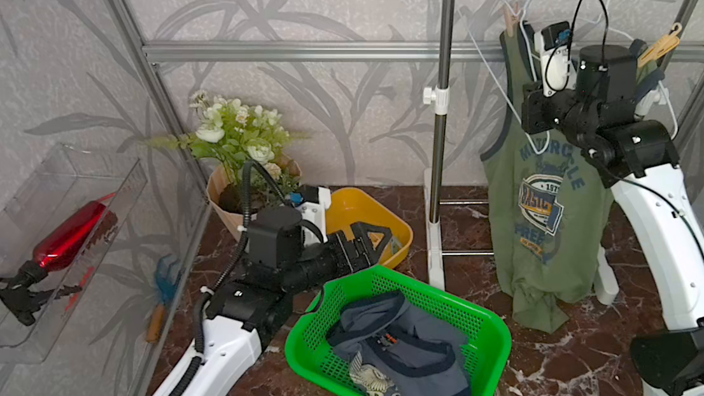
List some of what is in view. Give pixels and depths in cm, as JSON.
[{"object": "navy blue tank top", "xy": [414, 361], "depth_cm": 81.4}]
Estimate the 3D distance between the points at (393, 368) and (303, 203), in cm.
34.7
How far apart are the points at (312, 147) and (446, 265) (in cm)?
44.6
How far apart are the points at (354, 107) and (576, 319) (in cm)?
68.4
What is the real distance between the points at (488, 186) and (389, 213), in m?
0.236
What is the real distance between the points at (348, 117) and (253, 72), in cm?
23.0
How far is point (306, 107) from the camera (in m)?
1.089
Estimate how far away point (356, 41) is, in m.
0.968
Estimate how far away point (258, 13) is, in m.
0.917
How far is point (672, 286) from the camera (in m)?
0.510
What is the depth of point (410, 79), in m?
1.039
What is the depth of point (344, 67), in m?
1.014
